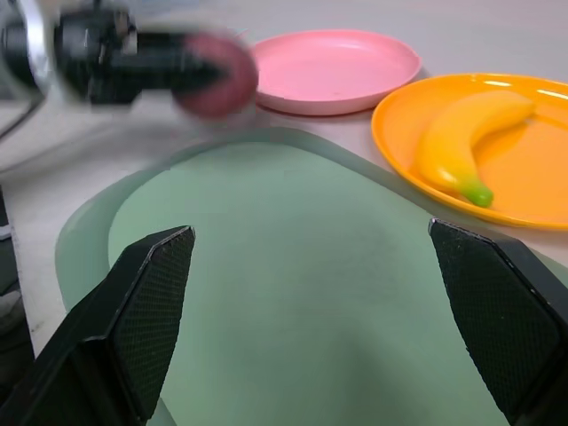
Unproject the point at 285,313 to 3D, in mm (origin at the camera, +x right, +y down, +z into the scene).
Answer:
(3, 50, 172)

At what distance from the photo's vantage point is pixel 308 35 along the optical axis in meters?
0.441

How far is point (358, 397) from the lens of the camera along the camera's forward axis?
13.9 cm

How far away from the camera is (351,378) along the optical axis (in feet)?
0.475

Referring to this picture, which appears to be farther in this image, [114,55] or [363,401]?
[114,55]

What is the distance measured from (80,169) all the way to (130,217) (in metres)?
0.095

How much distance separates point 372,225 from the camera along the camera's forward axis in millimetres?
211

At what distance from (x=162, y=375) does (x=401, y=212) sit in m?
0.175

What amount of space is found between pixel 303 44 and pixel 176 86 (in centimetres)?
28.2

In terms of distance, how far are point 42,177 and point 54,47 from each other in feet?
0.387

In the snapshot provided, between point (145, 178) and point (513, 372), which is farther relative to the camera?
point (145, 178)

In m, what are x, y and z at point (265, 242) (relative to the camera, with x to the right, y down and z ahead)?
(-0.008, 0.018, 0.209)

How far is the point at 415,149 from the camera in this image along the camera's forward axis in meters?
0.259

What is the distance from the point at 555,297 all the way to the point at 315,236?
15.1 centimetres

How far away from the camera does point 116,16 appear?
22.4 cm

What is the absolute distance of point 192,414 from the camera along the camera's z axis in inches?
5.51

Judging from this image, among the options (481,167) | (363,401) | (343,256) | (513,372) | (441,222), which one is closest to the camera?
(513,372)

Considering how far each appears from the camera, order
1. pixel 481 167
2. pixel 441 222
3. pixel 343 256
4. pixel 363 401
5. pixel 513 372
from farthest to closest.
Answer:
1. pixel 481 167
2. pixel 343 256
3. pixel 363 401
4. pixel 441 222
5. pixel 513 372

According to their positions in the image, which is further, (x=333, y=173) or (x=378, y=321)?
(x=333, y=173)

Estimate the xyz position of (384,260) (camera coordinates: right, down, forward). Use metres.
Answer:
(0.058, 0.026, 0.191)

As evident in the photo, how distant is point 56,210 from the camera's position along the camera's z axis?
25.0cm

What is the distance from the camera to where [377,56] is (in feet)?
1.318
